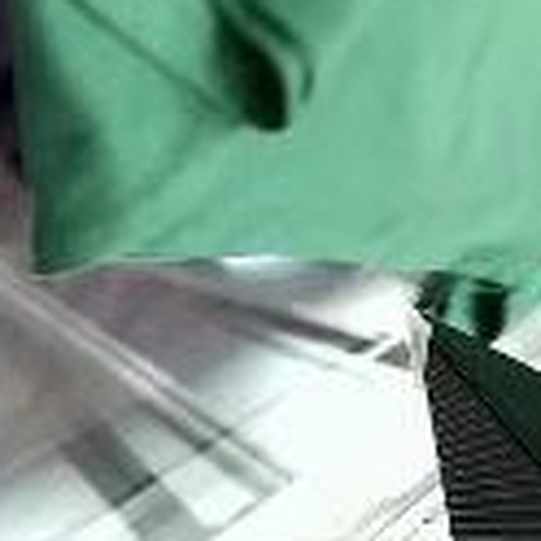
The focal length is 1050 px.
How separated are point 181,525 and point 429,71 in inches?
7.58

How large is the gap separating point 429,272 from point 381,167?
3.98 inches

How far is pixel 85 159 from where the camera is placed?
289 millimetres

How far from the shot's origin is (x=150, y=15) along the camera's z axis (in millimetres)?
272

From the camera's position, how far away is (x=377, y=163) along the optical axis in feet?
1.249

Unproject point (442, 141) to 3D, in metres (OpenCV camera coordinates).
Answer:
(0.066, -0.050, 0.407)

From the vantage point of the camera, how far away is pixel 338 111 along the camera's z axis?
13.72 inches

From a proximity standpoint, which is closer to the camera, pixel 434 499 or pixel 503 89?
pixel 503 89

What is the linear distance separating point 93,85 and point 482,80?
188 millimetres

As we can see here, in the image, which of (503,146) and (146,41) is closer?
(146,41)

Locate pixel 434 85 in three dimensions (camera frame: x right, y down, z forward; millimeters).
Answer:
(59, -68, 383)

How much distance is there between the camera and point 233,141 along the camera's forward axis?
1.036ft

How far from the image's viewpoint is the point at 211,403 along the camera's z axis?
0.393 m

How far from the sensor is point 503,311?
540 millimetres

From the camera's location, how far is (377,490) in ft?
1.737

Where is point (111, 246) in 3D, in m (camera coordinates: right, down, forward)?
(-0.047, -0.007, 0.310)

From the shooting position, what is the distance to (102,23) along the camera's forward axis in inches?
10.45

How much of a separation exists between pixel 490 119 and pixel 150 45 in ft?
0.645

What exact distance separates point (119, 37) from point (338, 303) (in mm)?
185

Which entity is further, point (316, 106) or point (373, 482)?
point (373, 482)

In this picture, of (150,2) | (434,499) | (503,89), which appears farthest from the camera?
(434,499)

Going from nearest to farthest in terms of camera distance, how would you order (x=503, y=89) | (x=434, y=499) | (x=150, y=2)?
(x=150, y=2) < (x=503, y=89) < (x=434, y=499)
